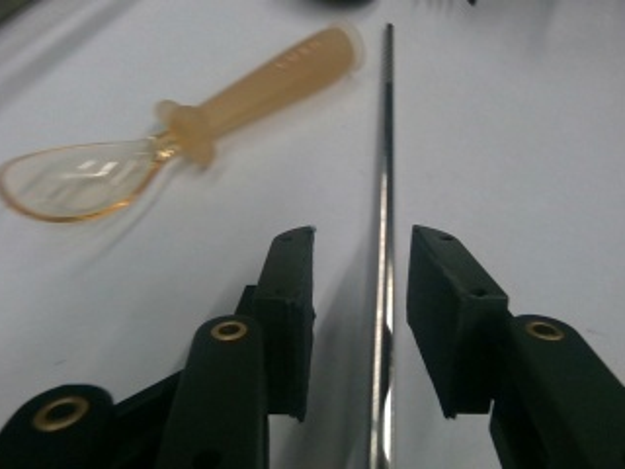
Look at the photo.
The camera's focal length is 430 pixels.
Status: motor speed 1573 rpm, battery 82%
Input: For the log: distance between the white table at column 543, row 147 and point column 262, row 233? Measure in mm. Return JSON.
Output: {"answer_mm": 114}
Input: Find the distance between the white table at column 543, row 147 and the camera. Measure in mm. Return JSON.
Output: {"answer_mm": 161}
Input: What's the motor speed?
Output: 1573 rpm
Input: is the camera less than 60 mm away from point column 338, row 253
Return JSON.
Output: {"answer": false}
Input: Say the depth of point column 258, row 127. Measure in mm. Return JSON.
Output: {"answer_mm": 153}
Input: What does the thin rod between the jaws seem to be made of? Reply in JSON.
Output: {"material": "metal"}
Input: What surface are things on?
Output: They are on a plain white surface, likely a tabletop.
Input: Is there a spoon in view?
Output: Yes, there is a spoon at the upper left.
